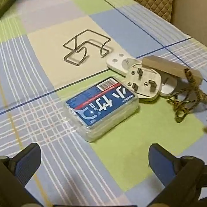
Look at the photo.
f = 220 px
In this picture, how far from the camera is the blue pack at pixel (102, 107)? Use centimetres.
Depth: 26.0 centimeters.

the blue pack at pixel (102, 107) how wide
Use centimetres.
About 5.9 centimeters, judging by the image.

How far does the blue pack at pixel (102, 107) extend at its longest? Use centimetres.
I'd guess 8.6 centimeters.

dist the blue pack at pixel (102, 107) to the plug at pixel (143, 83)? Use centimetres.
Best guess: 7.4 centimeters.

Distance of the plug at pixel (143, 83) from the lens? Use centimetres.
The camera is 29.4 centimeters from the plug at pixel (143, 83).

